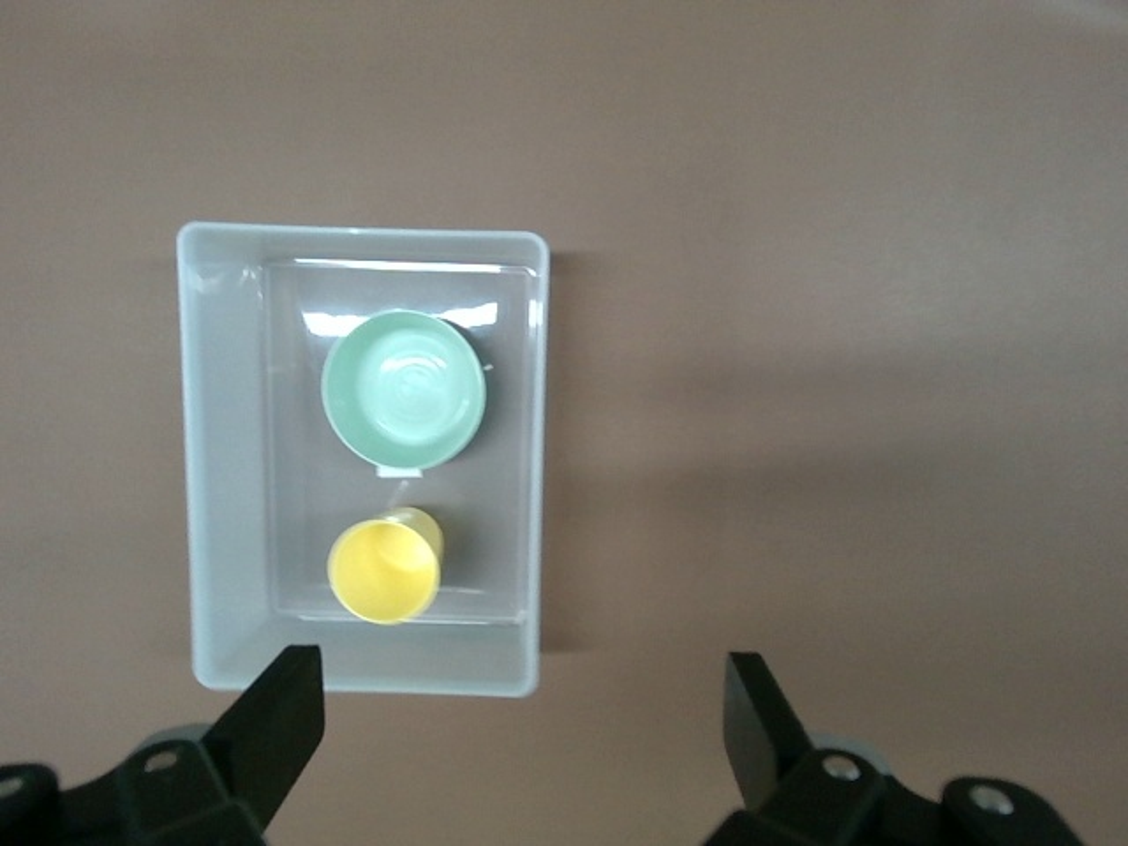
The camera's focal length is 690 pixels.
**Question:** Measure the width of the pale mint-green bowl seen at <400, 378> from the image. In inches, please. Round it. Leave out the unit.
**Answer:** 5

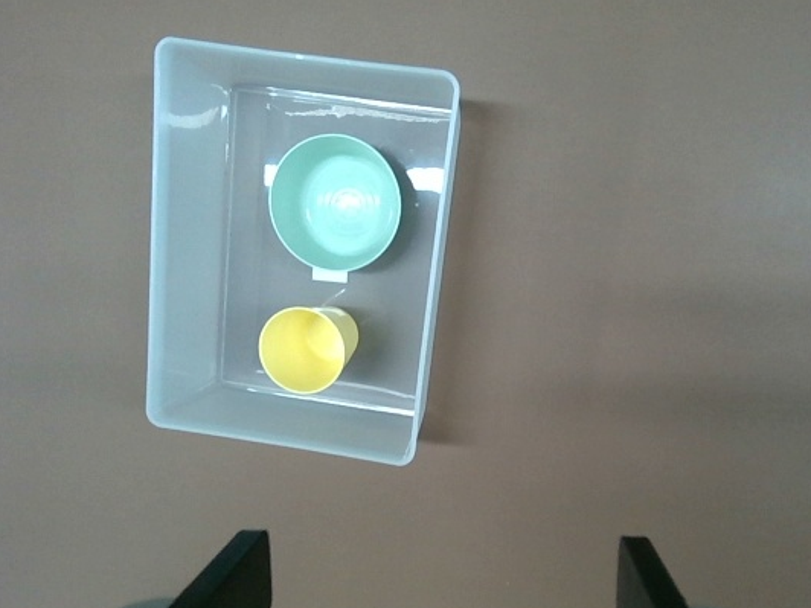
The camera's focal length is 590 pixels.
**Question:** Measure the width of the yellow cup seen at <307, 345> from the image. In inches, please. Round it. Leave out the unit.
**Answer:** 3

